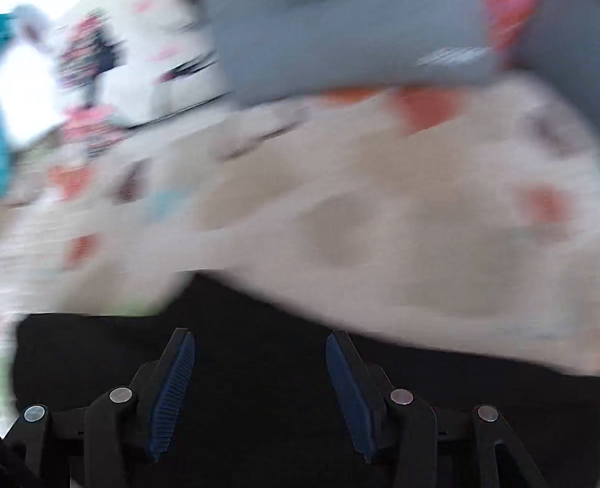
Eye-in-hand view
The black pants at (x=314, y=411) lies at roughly 17.2 cm from the camera.
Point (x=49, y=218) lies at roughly 40.4 cm from the camera.
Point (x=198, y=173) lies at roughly 35.0 cm from the camera.
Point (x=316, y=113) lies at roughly 34.7 cm from the camera.
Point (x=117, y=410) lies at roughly 6.1 cm from the camera.
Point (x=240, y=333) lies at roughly 20.8 cm from the camera.
